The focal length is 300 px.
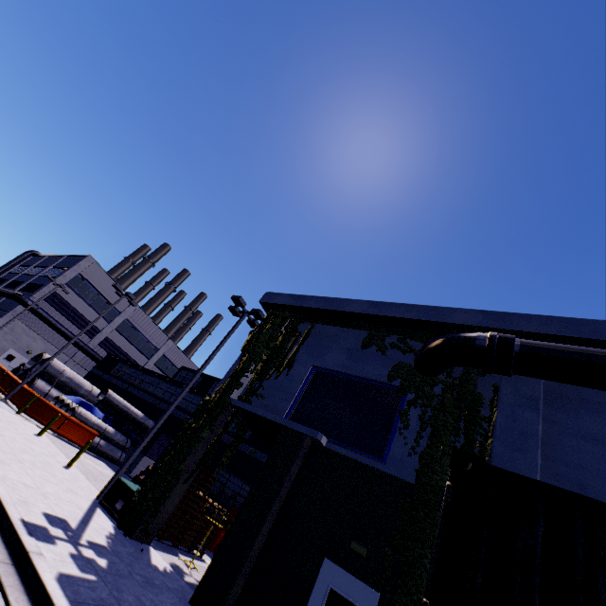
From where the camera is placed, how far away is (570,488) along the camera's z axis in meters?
7.09

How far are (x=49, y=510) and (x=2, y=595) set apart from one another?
370 cm

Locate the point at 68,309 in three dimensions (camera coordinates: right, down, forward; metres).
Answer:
(-28.09, 0.74, 36.31)

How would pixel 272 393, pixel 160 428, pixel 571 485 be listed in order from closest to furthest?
pixel 571 485 < pixel 272 393 < pixel 160 428

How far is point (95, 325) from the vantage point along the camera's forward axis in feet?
127

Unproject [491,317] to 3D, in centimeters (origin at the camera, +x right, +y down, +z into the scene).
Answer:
(613, 48, 983)

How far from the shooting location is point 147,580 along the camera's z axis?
293 inches

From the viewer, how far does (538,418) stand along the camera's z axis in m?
7.90

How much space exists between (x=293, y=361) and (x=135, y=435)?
21088mm

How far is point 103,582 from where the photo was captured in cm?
611

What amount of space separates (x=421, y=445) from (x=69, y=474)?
1342cm

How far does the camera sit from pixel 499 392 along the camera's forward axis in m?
8.72

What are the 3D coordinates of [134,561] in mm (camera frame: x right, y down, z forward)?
(-4498, 6906, 8109)

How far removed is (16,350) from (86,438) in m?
20.5

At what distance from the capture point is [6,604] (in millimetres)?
4488

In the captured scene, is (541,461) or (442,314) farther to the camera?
(442,314)

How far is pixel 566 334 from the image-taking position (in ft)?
28.1

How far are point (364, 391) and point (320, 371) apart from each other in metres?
2.05

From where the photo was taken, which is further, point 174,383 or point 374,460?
point 174,383

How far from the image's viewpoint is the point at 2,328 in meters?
30.3

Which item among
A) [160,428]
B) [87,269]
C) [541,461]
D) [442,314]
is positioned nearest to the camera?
[541,461]

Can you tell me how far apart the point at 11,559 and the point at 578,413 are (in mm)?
12928

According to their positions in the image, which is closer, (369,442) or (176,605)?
(176,605)
